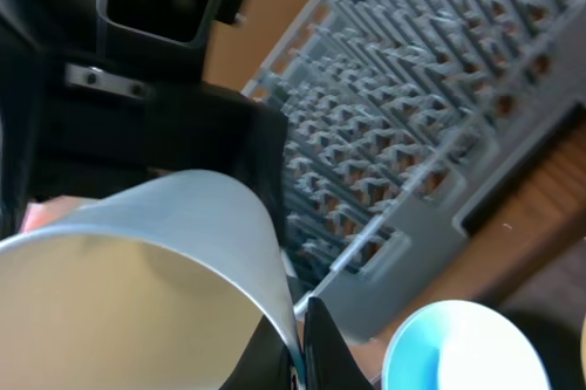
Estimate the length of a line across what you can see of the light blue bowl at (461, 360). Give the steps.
True size ≈ 10.7 cm
Edge pixels: (387, 352), (535, 352)
Size in pixels = 535 − 387 = 148 px
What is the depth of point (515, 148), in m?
0.33
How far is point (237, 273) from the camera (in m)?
0.07
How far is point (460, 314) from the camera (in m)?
0.30
